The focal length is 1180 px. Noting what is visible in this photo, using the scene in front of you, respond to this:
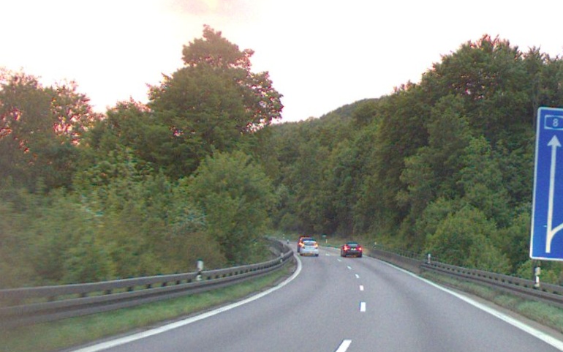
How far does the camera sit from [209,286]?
3681 cm

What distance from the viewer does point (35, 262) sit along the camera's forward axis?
37.5m

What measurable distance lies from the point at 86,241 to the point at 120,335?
14.8 meters

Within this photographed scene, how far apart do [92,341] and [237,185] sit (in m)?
48.8

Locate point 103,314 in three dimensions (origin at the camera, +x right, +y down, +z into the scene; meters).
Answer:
(-3.57, 2.69, 24.58)

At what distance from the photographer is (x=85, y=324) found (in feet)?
73.9

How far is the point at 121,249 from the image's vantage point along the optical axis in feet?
135

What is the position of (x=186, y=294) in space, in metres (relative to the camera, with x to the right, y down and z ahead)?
(-2.52, 3.04, 32.31)

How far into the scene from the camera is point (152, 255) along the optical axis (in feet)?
147

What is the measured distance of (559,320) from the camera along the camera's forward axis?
88.5 ft

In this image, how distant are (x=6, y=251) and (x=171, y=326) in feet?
65.2

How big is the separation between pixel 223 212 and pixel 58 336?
1583 inches

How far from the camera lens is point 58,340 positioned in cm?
1970

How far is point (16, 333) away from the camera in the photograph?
1904 cm

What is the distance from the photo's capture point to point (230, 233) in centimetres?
6925

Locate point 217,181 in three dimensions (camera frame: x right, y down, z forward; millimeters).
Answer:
(-3645, 342, 69784)
